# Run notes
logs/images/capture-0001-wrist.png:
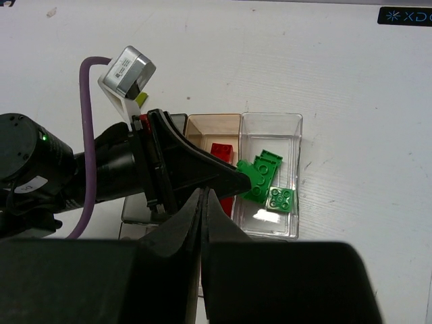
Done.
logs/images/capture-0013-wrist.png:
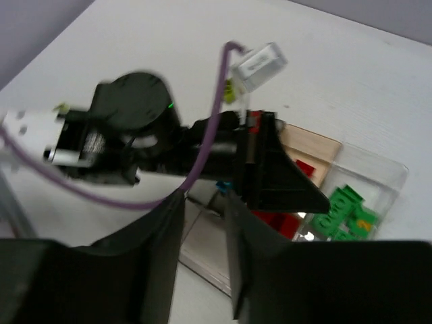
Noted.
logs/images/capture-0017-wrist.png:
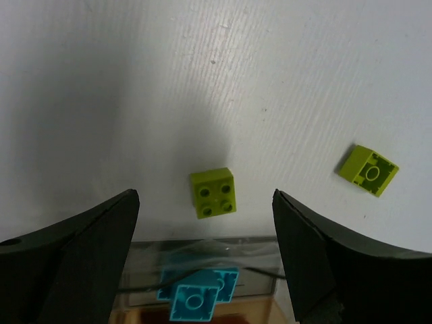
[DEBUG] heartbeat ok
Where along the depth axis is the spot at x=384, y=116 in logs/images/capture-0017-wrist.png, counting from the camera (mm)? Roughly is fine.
~230 millimeters
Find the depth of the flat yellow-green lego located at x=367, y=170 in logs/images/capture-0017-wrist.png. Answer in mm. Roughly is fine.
~220 millimeters
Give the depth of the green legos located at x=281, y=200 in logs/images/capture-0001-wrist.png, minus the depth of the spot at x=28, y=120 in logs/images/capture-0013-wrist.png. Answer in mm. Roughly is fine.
84 millimeters
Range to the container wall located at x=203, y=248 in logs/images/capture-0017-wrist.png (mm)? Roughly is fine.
~221 millimeters
